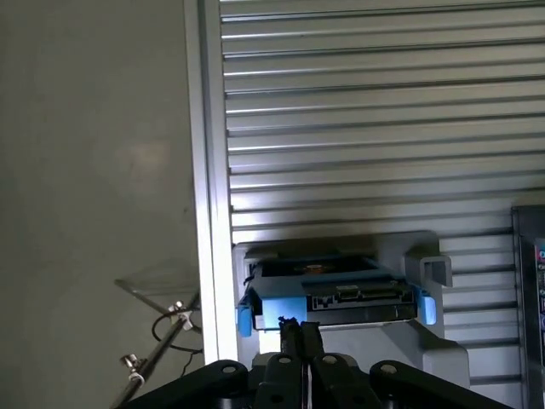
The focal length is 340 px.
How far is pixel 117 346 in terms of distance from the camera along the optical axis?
1162 mm

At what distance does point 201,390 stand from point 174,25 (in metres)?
1.325

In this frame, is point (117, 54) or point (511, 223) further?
point (117, 54)

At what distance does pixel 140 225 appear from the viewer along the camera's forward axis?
3.812 feet

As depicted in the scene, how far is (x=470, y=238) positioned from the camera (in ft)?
1.158

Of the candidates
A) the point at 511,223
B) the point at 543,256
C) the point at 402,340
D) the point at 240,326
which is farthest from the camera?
the point at 511,223

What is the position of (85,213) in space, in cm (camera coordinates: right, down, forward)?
(-65.3, 1.8, 116.7)

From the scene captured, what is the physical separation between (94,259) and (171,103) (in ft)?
2.001

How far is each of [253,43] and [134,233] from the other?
963mm

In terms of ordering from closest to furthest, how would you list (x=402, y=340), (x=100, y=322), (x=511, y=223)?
(x=402, y=340) → (x=511, y=223) → (x=100, y=322)

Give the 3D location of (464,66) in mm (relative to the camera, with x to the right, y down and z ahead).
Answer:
(205, -150, 352)

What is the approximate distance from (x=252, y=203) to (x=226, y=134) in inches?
3.08

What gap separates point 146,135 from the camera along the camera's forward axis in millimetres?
1168

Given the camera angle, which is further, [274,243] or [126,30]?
[126,30]

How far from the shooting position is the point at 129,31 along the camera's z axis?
3.832ft

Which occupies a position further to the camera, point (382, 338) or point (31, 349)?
point (31, 349)

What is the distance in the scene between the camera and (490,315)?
0.353 metres

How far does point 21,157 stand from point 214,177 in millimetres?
1168

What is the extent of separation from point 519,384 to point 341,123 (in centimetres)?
33.4

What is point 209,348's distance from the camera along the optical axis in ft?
1.167

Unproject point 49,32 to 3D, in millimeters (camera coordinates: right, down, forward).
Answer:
(-787, -623, 1175)

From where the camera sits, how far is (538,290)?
332 millimetres

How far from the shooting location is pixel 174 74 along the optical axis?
1.171 metres
